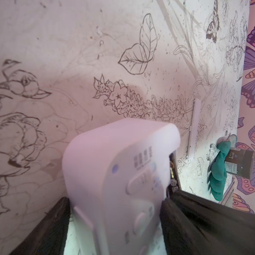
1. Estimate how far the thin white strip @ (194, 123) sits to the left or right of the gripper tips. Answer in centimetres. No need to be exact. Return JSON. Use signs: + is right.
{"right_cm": 13}
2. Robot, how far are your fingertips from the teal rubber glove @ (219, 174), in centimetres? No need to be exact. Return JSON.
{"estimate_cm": 33}
